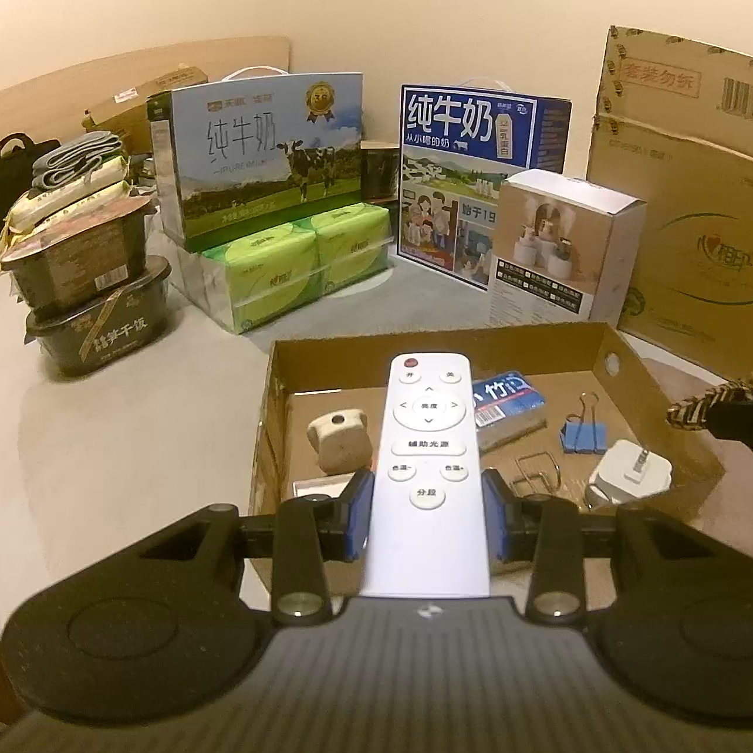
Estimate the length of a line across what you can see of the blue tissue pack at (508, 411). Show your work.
Physical span: about 6.0 cm
Edges: (499, 374), (516, 439)
Span in the image = sqrt((516 - 499)^2 + (439 - 374)^2) = 67 px
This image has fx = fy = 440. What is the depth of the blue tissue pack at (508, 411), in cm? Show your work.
Depth = focal length * physical span / span in the image = 440 * 6.0 / 67 = 39.4 cm
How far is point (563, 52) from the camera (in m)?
0.870
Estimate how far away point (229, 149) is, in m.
0.415
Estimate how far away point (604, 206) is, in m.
0.373
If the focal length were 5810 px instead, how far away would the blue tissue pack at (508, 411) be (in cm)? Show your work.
Depth = focal length * physical span / span in the image = 5810 * 6.0 / 67 = 520.3 cm
